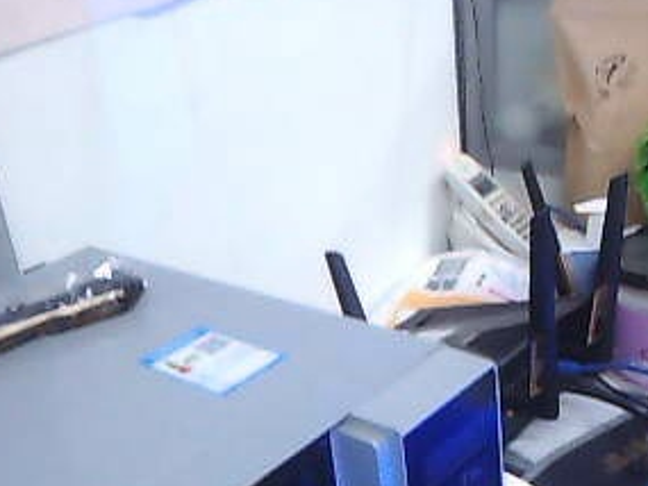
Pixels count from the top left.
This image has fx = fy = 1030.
Say whether the surface at [437, 307] is located less than 200 centimetres from the camera that shot this.
[A] No [B] Yes
[B]
how far away is the surface at [387, 157] from the camera in this shot
[A] 114 centimetres [B] 226 centimetres
[A]
Figure out whether the surface at [60, 273] or the surface at [571, 225] is nearer the camera.
[A] the surface at [571, 225] [B] the surface at [60, 273]
[B]
How far does the camera sit from the surface at [644, 423]?
[A] 43 centimetres [B] 84 centimetres
[B]
If you measured from the camera, would the surface at [283, 421] or the surface at [610, 355] be closer?
[A] the surface at [283, 421] [B] the surface at [610, 355]
[A]
